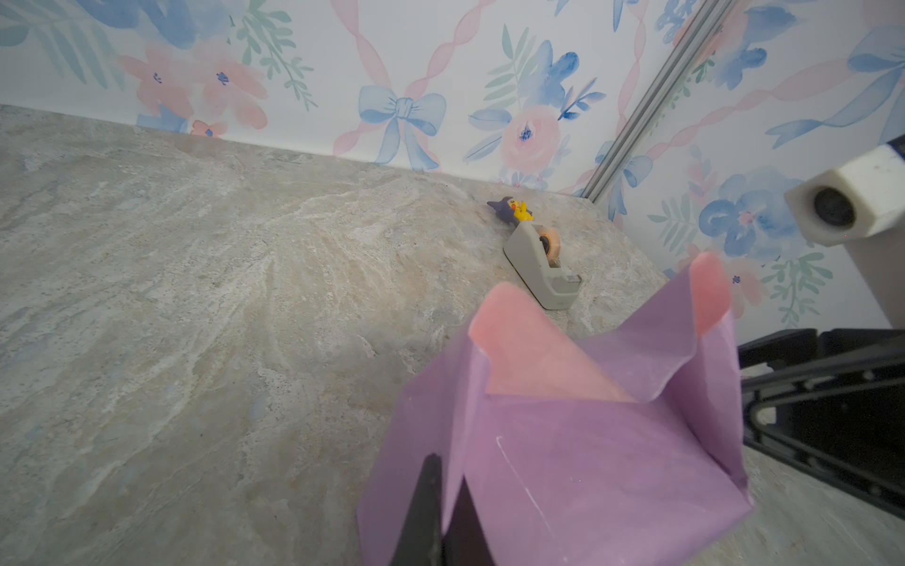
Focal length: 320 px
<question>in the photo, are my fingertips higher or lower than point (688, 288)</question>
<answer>Lower</answer>
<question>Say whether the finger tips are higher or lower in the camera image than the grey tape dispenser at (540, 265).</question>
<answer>Lower</answer>
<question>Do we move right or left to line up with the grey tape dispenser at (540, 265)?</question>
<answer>Right</answer>
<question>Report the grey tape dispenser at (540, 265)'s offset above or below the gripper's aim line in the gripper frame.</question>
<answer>Down 0.071 meters</answer>
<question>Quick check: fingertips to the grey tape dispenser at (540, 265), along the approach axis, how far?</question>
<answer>0.320 meters</answer>
